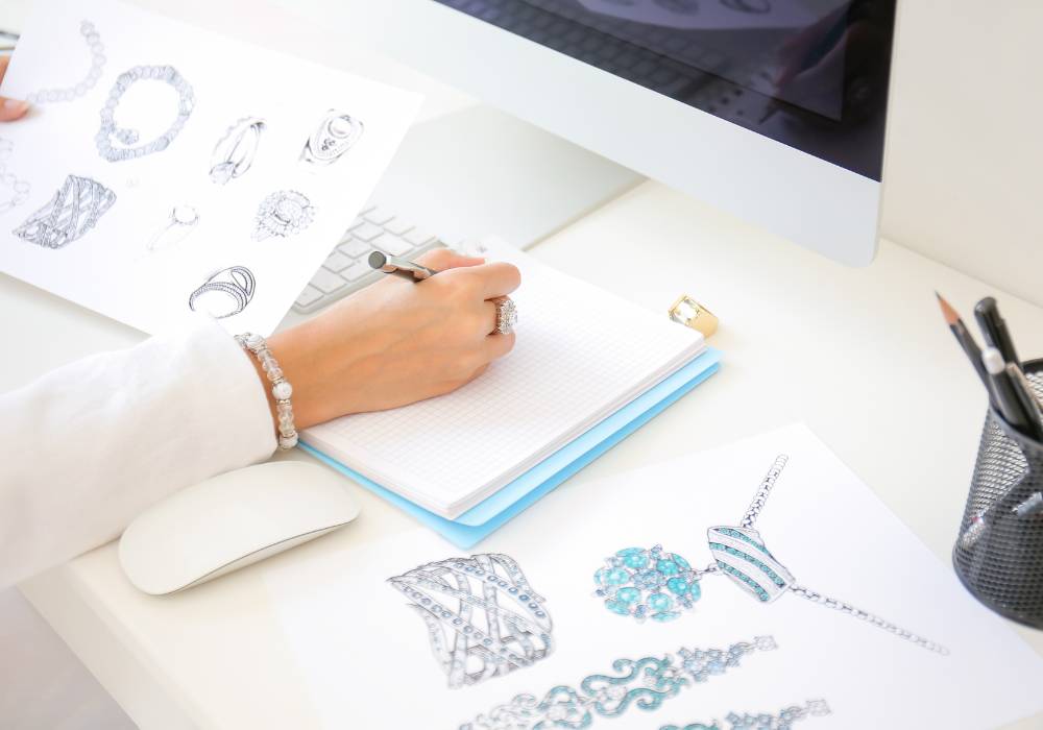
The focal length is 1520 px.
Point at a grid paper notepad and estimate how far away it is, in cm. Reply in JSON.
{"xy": [515, 394], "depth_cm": 71.4}
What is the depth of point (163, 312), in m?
0.758
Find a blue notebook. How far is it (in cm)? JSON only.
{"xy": [552, 464], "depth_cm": 67.5}
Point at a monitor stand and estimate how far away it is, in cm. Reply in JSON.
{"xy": [495, 178], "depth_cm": 88.3}
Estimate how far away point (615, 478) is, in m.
0.676
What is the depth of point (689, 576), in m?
0.627
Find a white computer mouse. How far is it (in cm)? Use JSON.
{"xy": [232, 524], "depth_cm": 63.8}
